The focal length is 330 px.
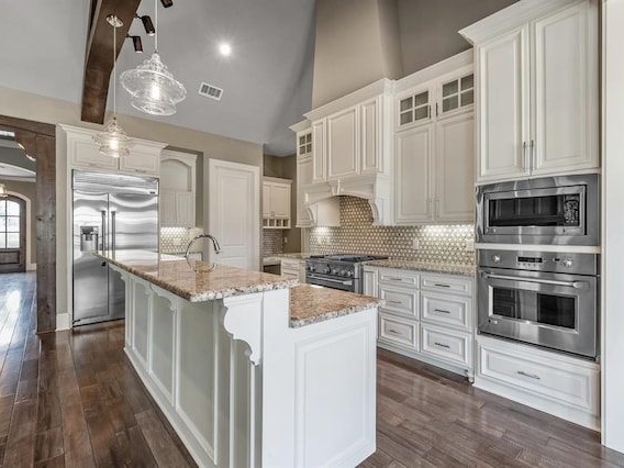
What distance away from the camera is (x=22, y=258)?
9894 millimetres

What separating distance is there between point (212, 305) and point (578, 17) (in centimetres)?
292

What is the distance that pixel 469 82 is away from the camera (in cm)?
295

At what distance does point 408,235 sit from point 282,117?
329 cm

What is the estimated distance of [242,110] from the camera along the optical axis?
5377 mm

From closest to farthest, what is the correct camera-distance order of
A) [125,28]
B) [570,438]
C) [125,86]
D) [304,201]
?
[570,438], [125,86], [125,28], [304,201]

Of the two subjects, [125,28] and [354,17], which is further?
[354,17]

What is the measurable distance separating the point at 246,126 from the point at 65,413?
4628 mm

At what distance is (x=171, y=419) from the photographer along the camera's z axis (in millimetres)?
2172

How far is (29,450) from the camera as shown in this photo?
1.95 meters

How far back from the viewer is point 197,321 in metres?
1.81

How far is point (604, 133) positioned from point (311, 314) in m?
2.10

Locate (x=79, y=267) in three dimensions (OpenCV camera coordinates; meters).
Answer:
(-3.06, 0.44, 4.38)

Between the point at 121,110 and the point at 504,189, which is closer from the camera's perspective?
the point at 504,189

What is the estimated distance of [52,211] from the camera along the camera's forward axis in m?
4.21

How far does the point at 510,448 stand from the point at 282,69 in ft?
16.9

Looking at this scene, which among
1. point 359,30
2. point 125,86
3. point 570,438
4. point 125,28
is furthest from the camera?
point 359,30

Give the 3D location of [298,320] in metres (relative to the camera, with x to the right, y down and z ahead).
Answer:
(-0.06, 0.36, 1.38)

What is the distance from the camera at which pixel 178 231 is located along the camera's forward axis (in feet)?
18.8

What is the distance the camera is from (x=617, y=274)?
193 cm

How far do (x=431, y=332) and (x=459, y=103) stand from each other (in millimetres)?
2139

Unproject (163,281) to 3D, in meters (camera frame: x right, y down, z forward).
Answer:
(-0.61, 0.20, 1.35)

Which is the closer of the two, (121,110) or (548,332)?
(548,332)
